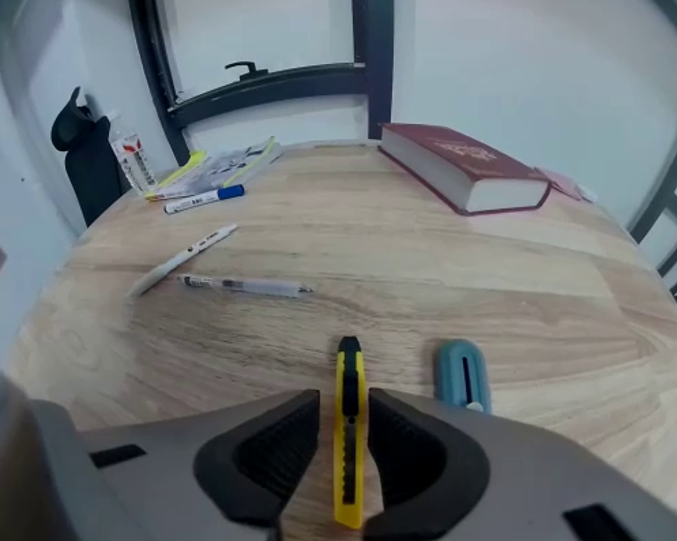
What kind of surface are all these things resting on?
They are on a light wood-grain tabletop.
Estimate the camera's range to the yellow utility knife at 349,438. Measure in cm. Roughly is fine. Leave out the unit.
9
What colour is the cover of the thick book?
It is dark red.
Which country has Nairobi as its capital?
Kenya
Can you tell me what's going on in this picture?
A gripper is positioned around a yellow and black utility knife on a table that also holds pens, a marker, a thick book, some papers, a bottle and a small blue cutter.
